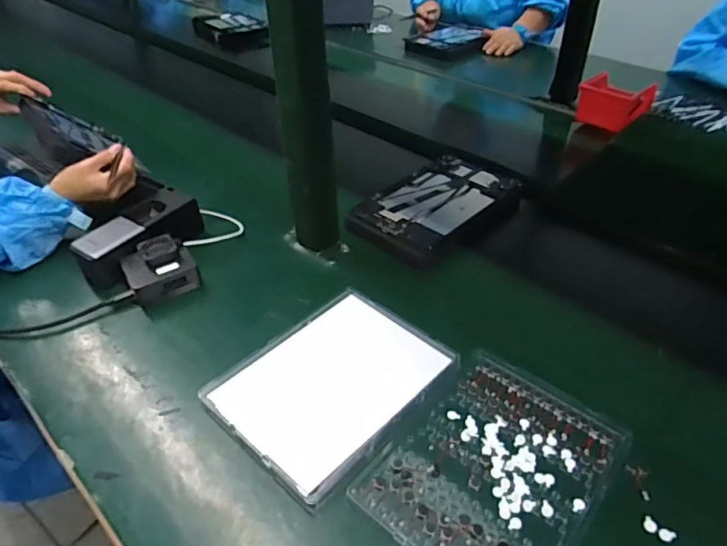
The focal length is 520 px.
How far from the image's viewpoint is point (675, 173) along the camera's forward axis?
3.531 ft

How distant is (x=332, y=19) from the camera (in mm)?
1652

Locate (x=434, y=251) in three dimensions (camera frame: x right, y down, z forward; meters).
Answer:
(0.094, -0.029, 0.676)

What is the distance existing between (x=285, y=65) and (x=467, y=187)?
355 mm

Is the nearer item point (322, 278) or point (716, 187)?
point (322, 278)

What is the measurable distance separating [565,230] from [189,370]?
104.6 cm

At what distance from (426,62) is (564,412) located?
1.199m

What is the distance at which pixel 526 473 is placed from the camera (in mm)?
448

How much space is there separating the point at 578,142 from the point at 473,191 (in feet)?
1.439

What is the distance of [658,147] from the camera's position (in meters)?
1.089

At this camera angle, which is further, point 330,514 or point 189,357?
point 189,357

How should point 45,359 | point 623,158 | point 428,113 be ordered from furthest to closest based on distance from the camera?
point 428,113
point 623,158
point 45,359

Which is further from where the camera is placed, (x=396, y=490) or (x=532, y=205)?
(x=532, y=205)

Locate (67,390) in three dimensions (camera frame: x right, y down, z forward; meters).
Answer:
(-0.295, 0.117, 0.531)

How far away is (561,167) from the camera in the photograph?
1.137 m

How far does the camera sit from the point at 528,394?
51.1 cm

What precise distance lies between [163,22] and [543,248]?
6.641ft

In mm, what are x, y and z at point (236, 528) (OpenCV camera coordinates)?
(-105, 212, 435)

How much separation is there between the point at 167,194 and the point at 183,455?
14.85 inches

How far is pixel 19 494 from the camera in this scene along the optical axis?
1.004m

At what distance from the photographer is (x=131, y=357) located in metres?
0.570

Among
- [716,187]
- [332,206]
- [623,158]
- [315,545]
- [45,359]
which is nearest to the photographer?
[315,545]

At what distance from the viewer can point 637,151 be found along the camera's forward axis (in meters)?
1.132
